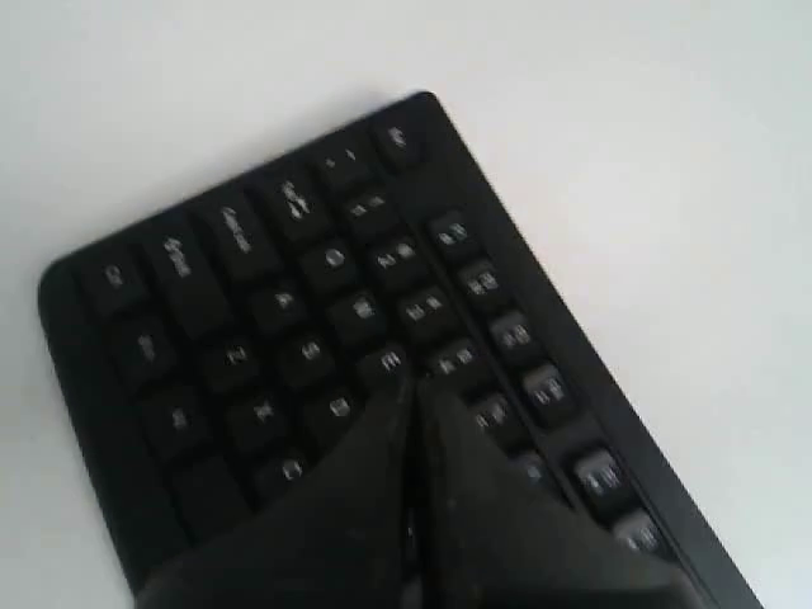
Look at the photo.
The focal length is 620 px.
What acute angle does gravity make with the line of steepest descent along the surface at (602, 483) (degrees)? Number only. 89
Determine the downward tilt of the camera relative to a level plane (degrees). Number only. 76
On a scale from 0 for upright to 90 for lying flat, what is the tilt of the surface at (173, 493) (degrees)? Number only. 66
